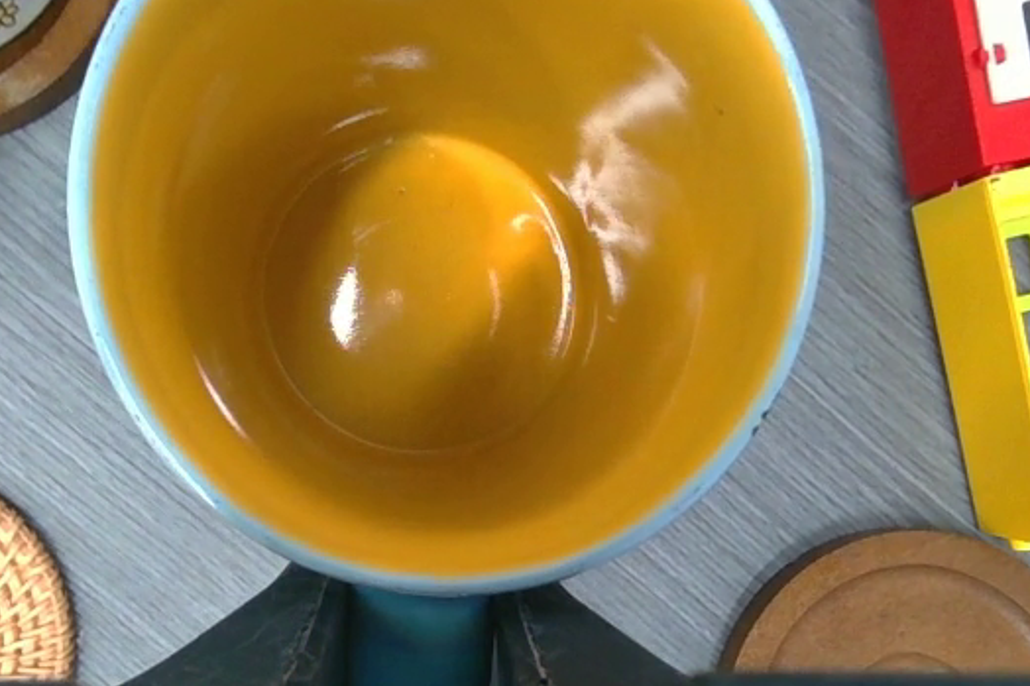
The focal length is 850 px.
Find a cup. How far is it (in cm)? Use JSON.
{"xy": [447, 170], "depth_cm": 13.1}
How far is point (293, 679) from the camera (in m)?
0.081
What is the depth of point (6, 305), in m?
0.239
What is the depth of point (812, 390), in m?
0.245
